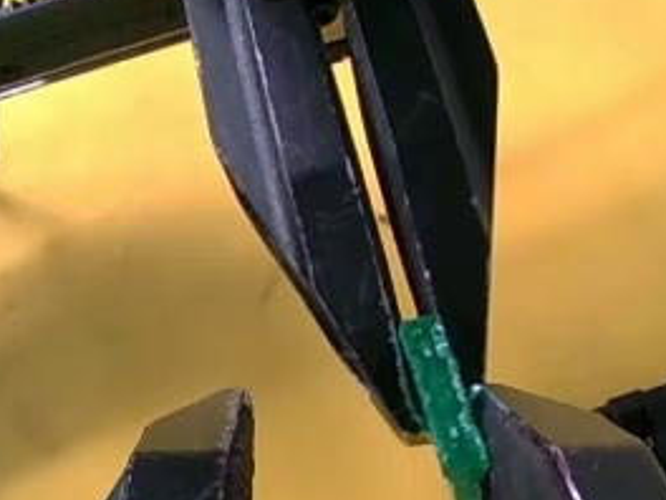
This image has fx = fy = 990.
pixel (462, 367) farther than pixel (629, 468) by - 0.035 m
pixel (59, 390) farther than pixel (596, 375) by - 0.077 m
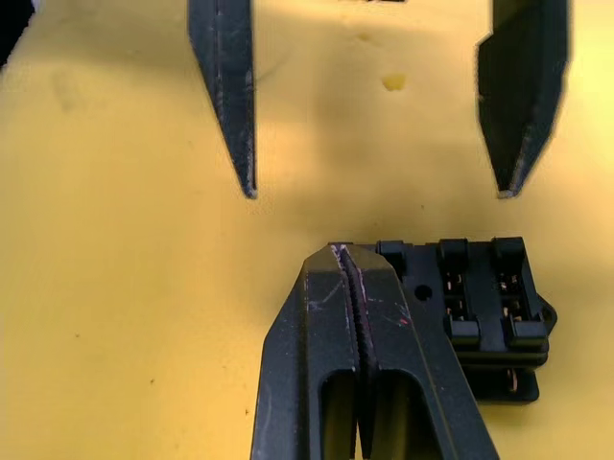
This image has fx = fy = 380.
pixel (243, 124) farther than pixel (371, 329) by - 0.031 m
